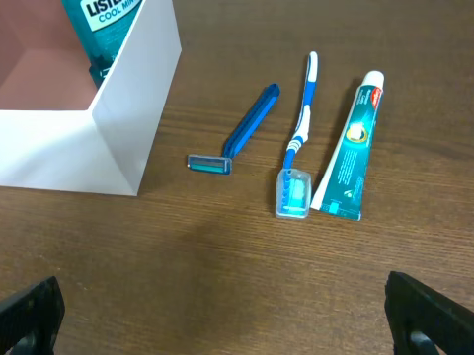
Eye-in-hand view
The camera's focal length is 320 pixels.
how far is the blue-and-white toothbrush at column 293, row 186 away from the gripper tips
15.2 centimeters.
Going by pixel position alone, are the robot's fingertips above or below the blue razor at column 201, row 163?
Below.
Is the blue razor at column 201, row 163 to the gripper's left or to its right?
Left.
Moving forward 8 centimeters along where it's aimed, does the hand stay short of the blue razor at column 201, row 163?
Yes.
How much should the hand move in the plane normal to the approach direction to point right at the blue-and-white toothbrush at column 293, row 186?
Right: 5.6 centimeters / down: 3.3 centimeters.
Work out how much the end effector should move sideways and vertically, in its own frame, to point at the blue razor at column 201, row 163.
Left: 1.2 centimeters / down: 2.8 centimeters.
